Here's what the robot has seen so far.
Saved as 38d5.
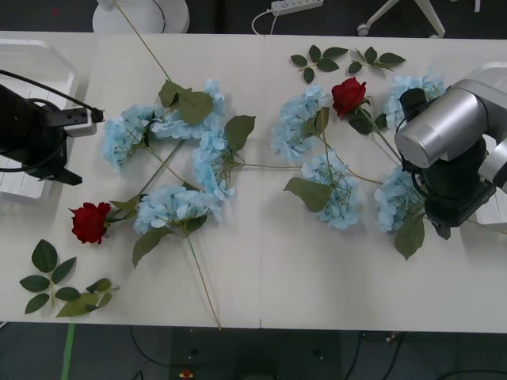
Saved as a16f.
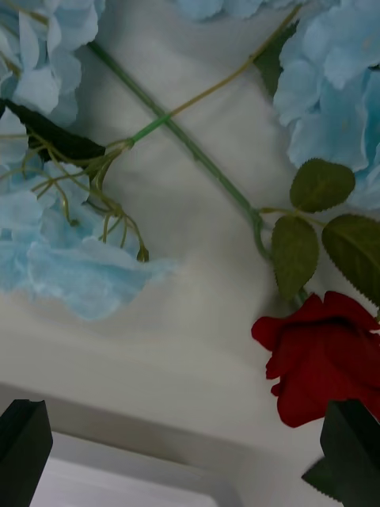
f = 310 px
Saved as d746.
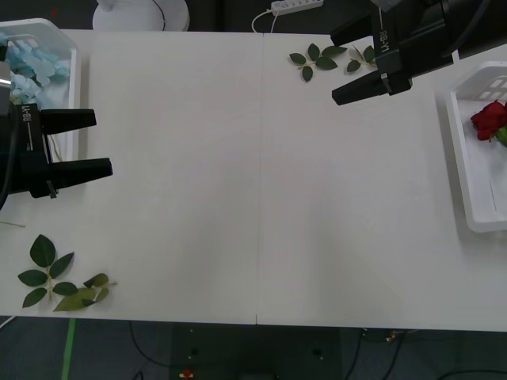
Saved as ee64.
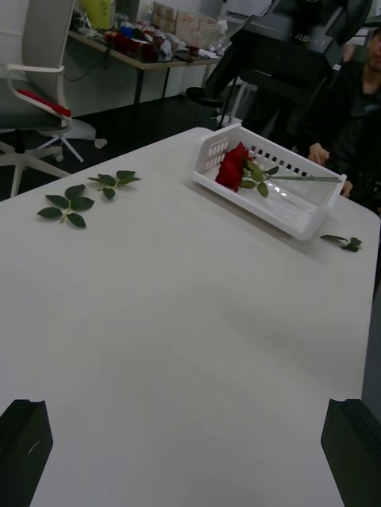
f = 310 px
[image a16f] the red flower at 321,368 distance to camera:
187 mm
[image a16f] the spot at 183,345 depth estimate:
246 mm
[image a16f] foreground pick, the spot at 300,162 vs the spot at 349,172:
the spot at 349,172
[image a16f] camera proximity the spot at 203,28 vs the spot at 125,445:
the spot at 203,28
